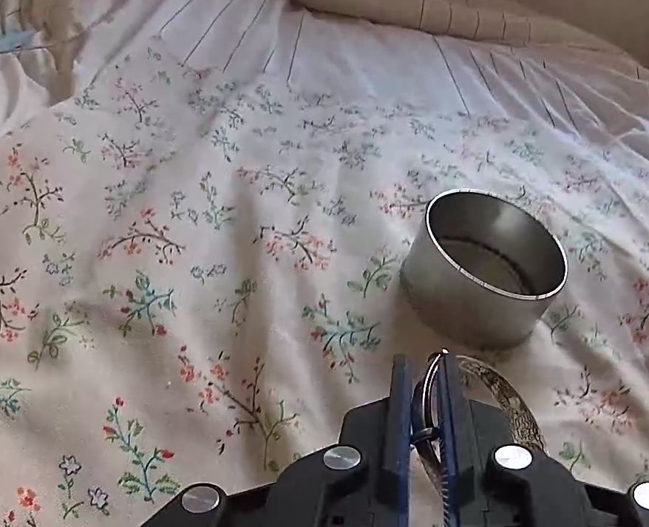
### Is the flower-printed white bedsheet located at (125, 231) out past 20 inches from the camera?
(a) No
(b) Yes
a

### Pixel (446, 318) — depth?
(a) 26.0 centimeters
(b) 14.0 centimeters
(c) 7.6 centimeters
a

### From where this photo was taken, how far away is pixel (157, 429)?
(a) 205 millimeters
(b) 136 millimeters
a

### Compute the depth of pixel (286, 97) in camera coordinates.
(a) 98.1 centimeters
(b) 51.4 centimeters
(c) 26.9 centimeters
b

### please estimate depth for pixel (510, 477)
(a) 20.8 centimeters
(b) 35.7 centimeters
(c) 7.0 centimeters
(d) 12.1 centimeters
c

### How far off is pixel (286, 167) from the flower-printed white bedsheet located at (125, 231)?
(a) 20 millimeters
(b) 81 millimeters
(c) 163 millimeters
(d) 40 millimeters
c

